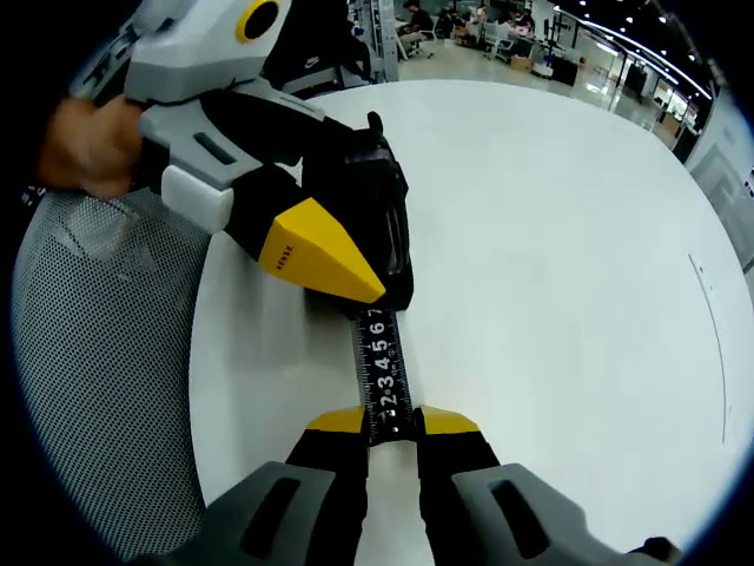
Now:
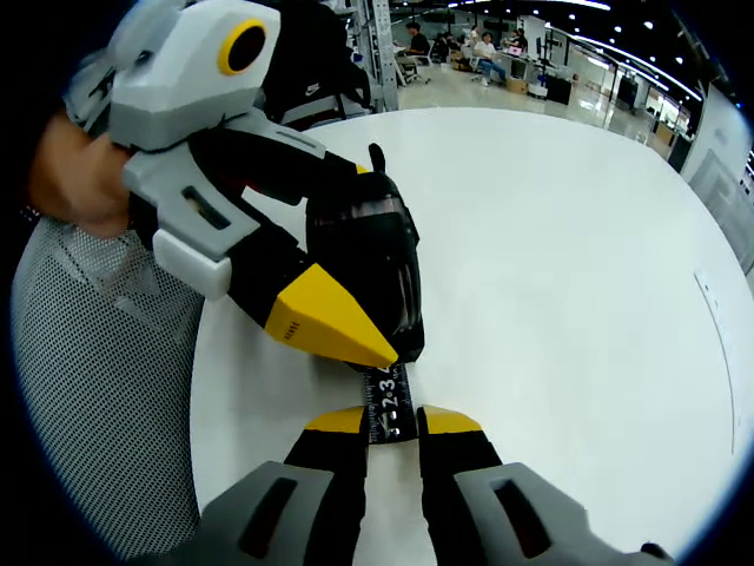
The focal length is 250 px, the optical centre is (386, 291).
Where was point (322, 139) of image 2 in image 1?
[322, 106]
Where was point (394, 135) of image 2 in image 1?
[393, 104]
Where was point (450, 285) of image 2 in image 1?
[444, 246]
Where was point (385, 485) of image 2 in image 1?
hidden
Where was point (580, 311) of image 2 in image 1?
[573, 279]
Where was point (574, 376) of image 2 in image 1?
[566, 342]
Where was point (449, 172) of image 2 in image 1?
[447, 141]
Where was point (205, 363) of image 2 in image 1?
[204, 326]
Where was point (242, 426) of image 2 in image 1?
[239, 386]
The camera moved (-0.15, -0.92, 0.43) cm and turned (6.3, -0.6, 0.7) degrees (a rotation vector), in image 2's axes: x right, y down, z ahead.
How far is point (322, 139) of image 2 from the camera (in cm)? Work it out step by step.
Same point in image 1: (322, 106)
Lens distortion: too large to triangulate
Depth: about 32.9 cm
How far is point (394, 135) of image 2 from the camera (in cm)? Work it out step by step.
Same point in image 1: (393, 104)
Lens distortion: too large to triangulate
Depth: about 30.7 cm
